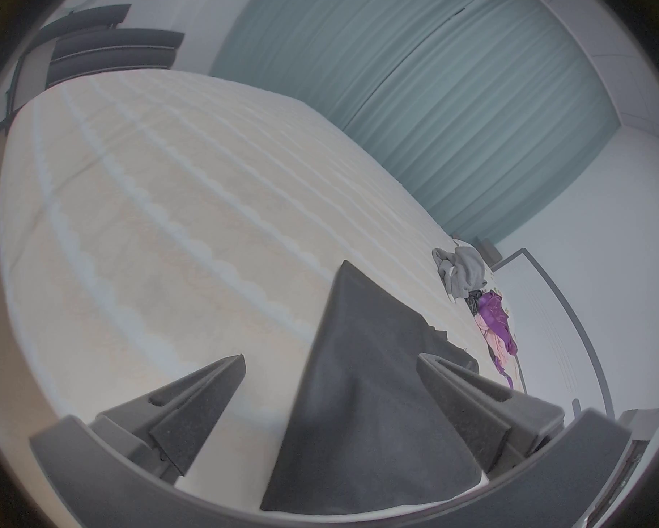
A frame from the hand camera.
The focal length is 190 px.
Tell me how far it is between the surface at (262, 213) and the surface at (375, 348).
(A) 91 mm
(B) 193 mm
(B) 193 mm
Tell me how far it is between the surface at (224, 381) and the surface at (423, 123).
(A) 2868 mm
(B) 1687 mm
(B) 1687 mm
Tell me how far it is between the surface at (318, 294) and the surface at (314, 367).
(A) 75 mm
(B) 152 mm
(A) 75 mm
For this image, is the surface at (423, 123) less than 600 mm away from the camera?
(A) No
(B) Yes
(A) No
